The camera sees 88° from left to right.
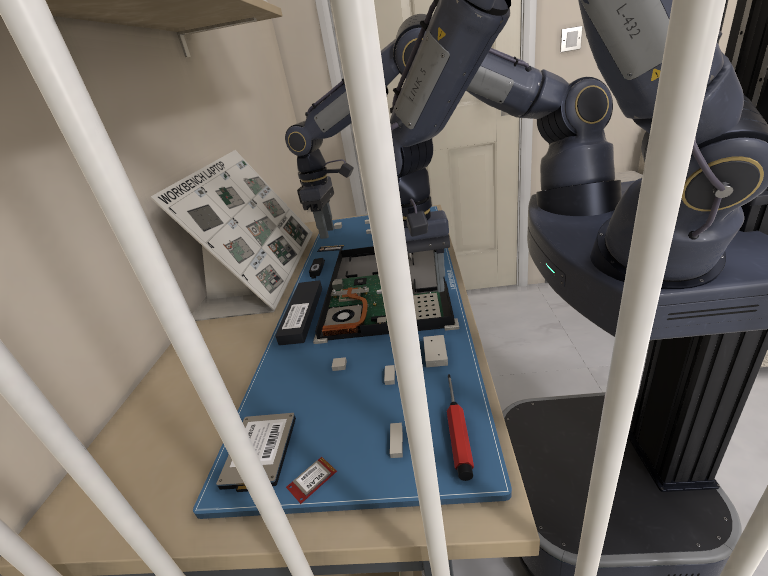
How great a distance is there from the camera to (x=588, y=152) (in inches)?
29.65

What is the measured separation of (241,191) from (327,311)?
0.42 m

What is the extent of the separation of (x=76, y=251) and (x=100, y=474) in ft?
1.43

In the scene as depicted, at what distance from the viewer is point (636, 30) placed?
346mm

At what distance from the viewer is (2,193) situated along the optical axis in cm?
49.9

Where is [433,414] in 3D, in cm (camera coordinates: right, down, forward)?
(6.3, 16.2, 50.8)

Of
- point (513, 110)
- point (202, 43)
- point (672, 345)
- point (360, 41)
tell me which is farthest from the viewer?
point (202, 43)

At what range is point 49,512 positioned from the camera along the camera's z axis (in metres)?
0.48

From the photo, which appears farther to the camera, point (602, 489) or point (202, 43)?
point (202, 43)

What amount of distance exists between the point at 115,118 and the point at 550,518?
1.23 metres

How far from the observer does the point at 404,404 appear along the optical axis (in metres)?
0.24

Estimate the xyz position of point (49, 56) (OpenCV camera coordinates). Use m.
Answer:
(-0.130, -0.090, 0.154)

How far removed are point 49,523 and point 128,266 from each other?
0.40 m

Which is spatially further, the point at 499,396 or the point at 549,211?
the point at 499,396

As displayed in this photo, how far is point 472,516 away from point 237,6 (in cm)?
93.3

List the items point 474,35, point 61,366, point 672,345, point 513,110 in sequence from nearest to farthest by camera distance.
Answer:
point 474,35 < point 61,366 < point 513,110 < point 672,345

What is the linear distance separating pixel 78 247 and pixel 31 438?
27.1 cm

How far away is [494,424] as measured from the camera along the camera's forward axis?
48.0 centimetres

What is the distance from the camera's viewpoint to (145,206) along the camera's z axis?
76.1 centimetres

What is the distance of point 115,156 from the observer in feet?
0.59

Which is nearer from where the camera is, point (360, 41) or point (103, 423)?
point (360, 41)

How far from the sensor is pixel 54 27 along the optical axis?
155mm

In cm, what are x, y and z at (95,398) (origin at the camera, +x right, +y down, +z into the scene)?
(-43.7, 16.7, 60.0)
